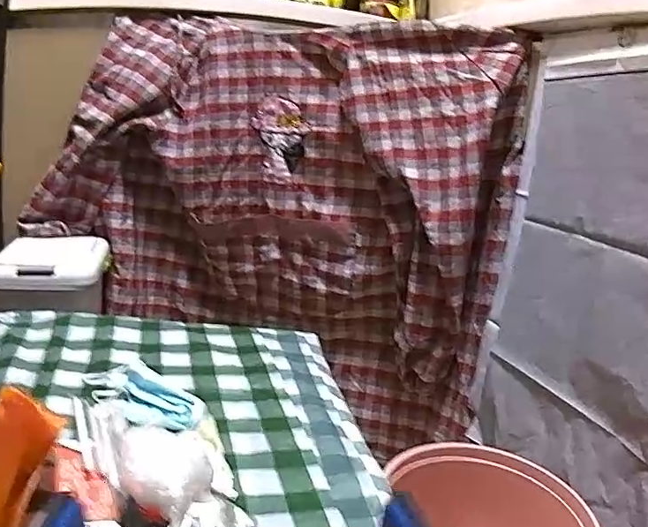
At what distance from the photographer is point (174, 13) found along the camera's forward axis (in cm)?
94.9

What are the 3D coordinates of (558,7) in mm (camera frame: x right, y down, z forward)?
(323, -353, 628)

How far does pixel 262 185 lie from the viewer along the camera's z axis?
0.97 meters

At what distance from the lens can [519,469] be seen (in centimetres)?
57.8

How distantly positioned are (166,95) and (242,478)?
748 mm

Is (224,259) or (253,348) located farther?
(224,259)

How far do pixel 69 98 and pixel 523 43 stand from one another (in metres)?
0.79

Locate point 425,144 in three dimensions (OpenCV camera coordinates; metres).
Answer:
(0.156, -0.182, 0.801)

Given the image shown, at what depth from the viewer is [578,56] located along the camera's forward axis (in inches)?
24.41

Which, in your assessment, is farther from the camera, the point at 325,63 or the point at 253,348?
the point at 325,63

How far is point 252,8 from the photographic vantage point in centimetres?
96.4

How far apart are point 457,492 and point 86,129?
0.84 metres

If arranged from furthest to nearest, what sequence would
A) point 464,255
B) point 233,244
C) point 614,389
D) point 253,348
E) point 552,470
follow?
1. point 233,244
2. point 464,255
3. point 253,348
4. point 552,470
5. point 614,389

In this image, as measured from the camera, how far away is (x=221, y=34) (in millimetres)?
939

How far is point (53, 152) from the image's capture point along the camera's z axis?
3.079 feet

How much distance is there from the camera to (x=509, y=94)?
2.458ft

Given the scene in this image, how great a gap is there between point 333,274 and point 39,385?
0.54 meters
